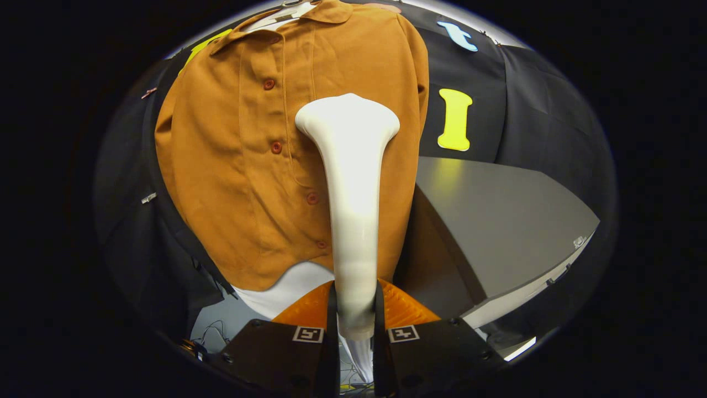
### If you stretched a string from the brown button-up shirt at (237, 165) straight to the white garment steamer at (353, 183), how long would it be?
About 167 mm, straight-line.

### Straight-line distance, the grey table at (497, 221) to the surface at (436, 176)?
About 126 mm.

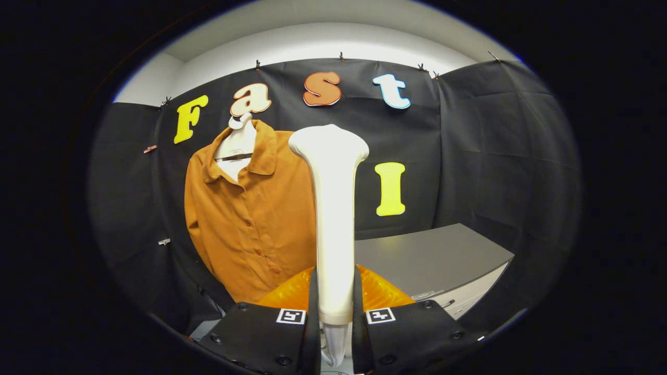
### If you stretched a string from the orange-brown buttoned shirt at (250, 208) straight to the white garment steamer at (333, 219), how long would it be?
About 331 mm, straight-line.

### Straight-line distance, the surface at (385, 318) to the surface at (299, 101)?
About 921 mm.

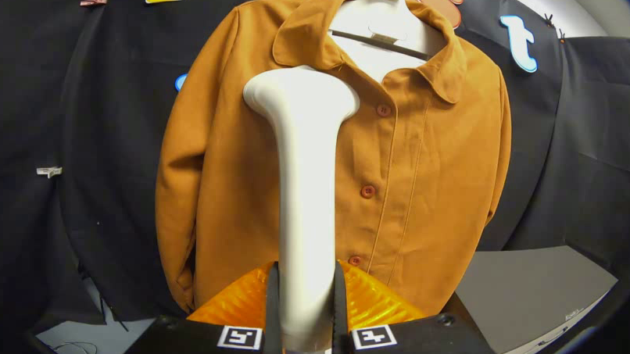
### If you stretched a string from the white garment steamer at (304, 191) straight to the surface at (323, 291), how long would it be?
About 59 mm, straight-line.

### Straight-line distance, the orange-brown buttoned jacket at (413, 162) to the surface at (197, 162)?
About 232 mm.

